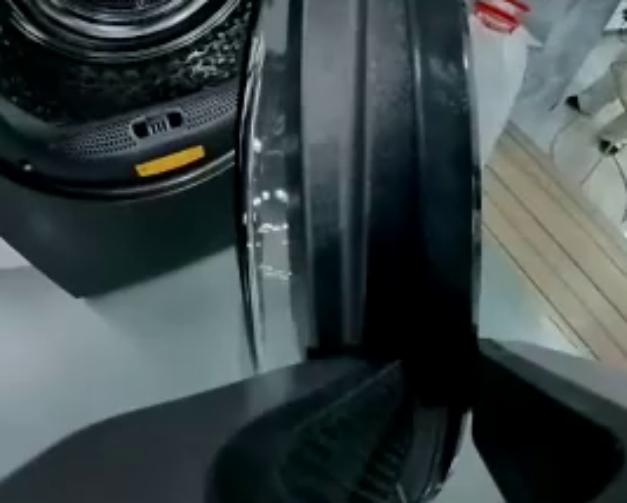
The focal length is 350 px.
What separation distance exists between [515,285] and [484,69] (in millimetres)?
559

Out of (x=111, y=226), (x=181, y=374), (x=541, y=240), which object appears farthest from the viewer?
(x=541, y=240)

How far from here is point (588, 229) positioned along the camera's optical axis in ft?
3.120

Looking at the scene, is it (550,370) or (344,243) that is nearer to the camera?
(550,370)

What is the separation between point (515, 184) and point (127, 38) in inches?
45.23

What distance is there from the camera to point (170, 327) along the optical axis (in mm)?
711

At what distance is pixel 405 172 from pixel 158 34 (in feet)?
2.873

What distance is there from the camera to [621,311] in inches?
30.92

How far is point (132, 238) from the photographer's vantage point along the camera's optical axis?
623 mm

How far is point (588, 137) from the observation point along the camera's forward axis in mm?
1367

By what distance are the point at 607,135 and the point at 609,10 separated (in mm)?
706

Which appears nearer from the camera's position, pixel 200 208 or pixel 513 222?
pixel 200 208

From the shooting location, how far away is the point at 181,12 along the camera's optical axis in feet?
2.337

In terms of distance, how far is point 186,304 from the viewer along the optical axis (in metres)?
0.731

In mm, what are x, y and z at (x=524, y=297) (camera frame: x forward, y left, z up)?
(801, -522, -138)

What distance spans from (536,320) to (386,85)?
85.1 cm

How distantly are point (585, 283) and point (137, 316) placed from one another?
1.111m

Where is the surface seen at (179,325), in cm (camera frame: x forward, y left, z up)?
(71.3, 25.6, -14.2)

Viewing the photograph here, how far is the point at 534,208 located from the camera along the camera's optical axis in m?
0.963

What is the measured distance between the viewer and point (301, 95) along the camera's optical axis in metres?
0.091

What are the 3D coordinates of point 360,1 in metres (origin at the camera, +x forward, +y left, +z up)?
(0.083, -0.009, 0.068)

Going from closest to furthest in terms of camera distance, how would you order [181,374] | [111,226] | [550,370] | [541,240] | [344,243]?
1. [550,370]
2. [344,243]
3. [111,226]
4. [181,374]
5. [541,240]

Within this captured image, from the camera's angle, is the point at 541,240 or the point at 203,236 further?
the point at 541,240
